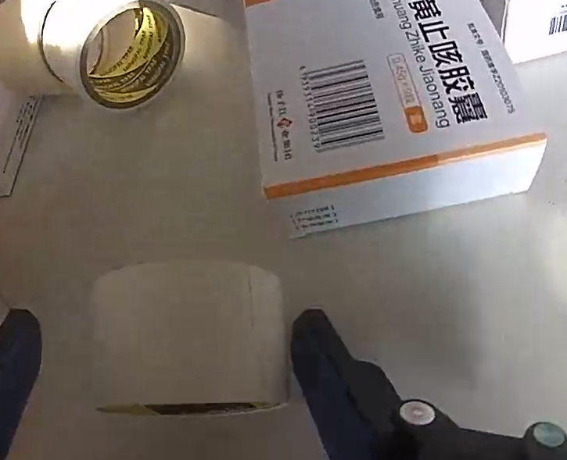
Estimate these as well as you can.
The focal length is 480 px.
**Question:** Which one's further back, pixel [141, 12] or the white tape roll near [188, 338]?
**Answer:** That would be pixel [141, 12].

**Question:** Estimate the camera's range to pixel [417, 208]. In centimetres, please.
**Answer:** Depth: 13.3 centimetres.

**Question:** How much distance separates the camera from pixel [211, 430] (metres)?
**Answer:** 0.125 metres.

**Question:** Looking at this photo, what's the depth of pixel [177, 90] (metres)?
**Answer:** Maybe 0.177 metres.

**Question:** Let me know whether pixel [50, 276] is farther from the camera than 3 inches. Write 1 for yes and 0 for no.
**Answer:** 1

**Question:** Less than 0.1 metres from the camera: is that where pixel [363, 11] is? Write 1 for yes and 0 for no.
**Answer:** 0

